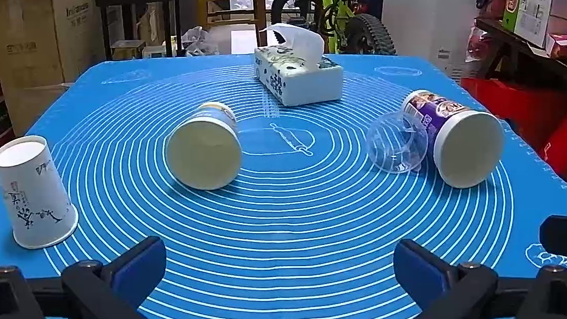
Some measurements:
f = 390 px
### Suppose the picture is rotated 270 degrees counterclockwise. Is the white paper cup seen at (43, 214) then in the bottom or top half?
A. top B. bottom
A

### Which side edge, right or left, would the white paper cup leave the frame through if it took the shortest horizontal path out?
A. left B. right
A

